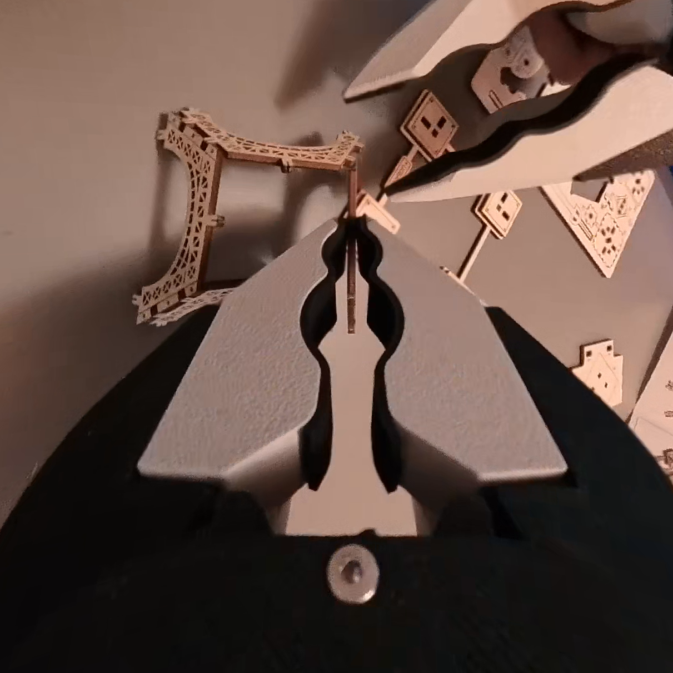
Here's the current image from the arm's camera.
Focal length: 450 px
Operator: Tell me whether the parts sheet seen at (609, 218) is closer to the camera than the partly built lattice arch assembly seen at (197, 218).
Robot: no
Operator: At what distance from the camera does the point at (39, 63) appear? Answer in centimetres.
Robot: approximately 12.1 cm
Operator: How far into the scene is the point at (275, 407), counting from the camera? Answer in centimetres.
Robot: approximately 7.6 cm
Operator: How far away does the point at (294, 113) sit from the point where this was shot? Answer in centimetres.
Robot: approximately 16.1 cm
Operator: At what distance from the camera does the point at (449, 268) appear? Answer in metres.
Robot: approximately 0.215 m
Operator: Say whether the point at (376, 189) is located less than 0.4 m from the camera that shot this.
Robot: yes
